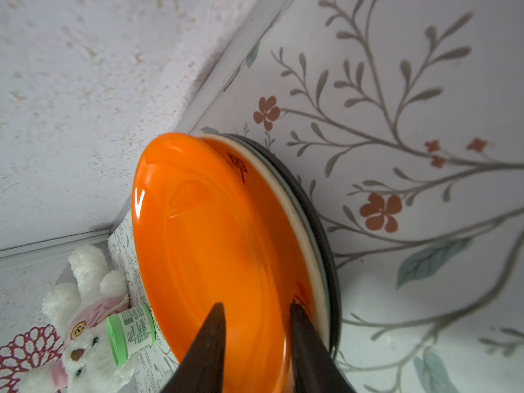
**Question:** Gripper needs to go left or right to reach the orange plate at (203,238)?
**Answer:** left

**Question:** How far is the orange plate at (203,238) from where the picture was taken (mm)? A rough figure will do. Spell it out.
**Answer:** one hundred sixty millimetres

